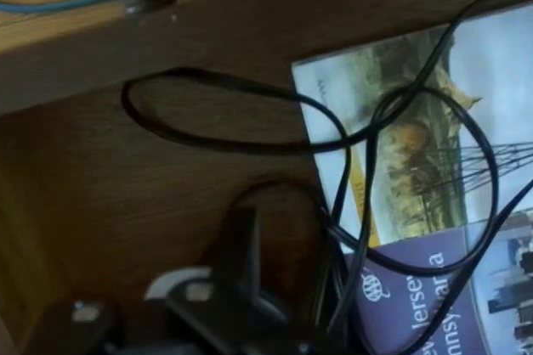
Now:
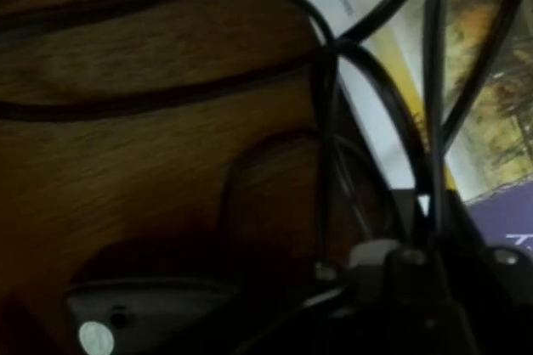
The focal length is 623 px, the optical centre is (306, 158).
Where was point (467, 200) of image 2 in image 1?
[383, 245]
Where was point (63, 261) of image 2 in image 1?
[106, 237]
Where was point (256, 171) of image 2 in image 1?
[249, 199]
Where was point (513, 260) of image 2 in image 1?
on the gripper
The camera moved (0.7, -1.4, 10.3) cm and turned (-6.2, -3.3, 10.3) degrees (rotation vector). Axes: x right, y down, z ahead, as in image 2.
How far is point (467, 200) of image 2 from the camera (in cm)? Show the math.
Same point in image 1: (383, 245)
Lens distortion: small
With the camera's turn undone = (383, 245) rotated by (6.2, 3.3, -10.3) degrees = (427, 160)
Parallax in x = 427 - 467 = -40 px
Pixels from centre = 427 - 306 = 121 px
Depth = (focal length * move right - pixels from centre * move ahead) / parallax = (623 * 0.7 - 121 * 10.3) / (-40) = (436.1 - 1246.3) / (-40) = -810.2 / (-40) = 20.3 cm
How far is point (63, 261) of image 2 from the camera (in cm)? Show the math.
Same point in image 1: (106, 237)
Lens distortion: small
With the camera's turn undone = (106, 237) rotated by (6.2, 3.3, -10.3) degrees = (157, 199)
Parallax in x = 157 - 63 = 94 px
Pixels from centre = 157 - 306 = -149 px
Depth = (focal length * move right - pixels from centre * move ahead) / parallax = (623 * 0.7 - (-149) * 10.3) / 94 = (436.1 - (-1534.7)) / 94 = 1970.8 / 94 = 21.0 cm
